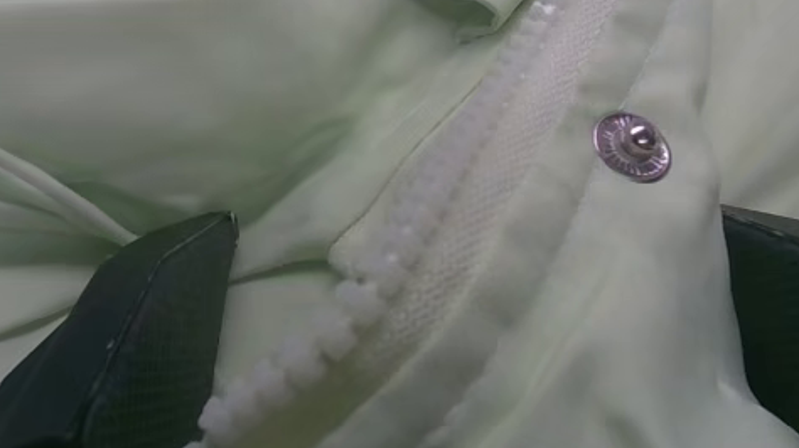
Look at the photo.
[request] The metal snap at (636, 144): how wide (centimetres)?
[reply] 1.1 cm.
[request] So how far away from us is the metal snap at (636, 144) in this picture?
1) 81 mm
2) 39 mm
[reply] 1) 81 mm
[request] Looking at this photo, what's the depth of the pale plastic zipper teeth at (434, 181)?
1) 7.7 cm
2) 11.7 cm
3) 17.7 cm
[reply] 1) 7.7 cm
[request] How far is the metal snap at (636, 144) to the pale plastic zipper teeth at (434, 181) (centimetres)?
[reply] 2.6 cm.
